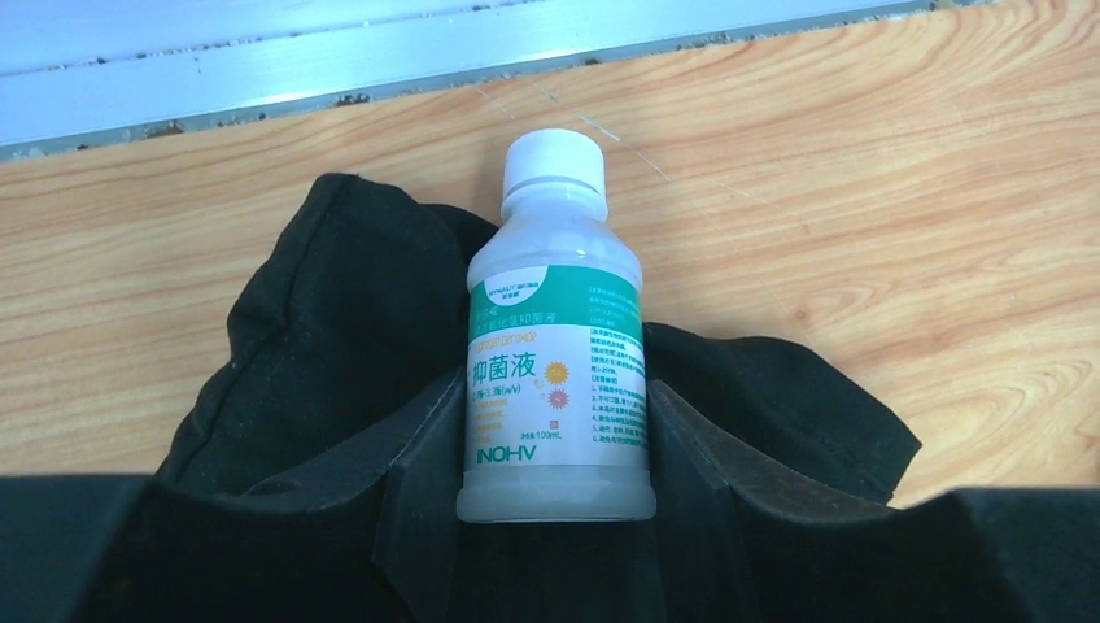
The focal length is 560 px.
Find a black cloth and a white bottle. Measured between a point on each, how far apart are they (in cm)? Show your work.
Black cloth: at (349, 312), depth ~ 12.9 cm
White bottle: at (555, 375), depth ~ 11.8 cm
Offset in the image plane ~ 5.0 cm
Depth offset = 12.9 - 11.8 = 1.1 cm
Total distance = sqrt(offset in the image plane**2 + depth offset**2) = sqrt(5.0**2 + 1.1**2) = 5.1 cm
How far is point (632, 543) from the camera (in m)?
0.150
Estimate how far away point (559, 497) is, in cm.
11.0
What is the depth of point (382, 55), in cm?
17.2
